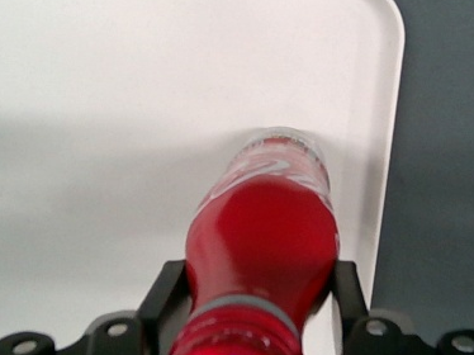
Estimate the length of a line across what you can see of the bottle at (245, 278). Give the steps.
Real span ≈ 4.2 cm
Opposite edges: (186, 267), (325, 295)
Span in pixels = √((325 - 186)² + (295 - 267)²) = 142 px
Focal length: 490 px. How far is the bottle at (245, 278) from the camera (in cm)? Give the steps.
Depth = focal length · real span / span in pixels = 490 · 4.2 / 142 = 14.5 cm
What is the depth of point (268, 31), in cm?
28.0
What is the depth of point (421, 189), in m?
0.30
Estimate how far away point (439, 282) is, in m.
0.31
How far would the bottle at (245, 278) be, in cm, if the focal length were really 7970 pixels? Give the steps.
Depth = focal length · real span / span in pixels = 7970 · 4.2 / 142 = 235.7 cm
